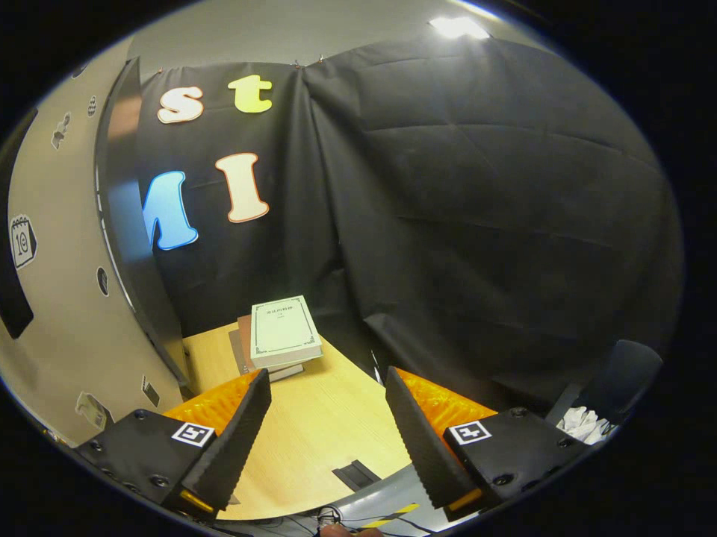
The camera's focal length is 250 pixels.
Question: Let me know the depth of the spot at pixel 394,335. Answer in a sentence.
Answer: The spot at pixel 394,335 is at a depth of 92.5 cm.

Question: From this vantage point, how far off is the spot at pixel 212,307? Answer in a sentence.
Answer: The spot at pixel 212,307 is at a depth of 72.4 cm.

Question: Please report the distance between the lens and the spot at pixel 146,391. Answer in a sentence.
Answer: The spot at pixel 146,391 has a depth from the camera of 18.9 cm.

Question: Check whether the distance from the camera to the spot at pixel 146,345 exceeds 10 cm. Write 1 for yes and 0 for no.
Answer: 1

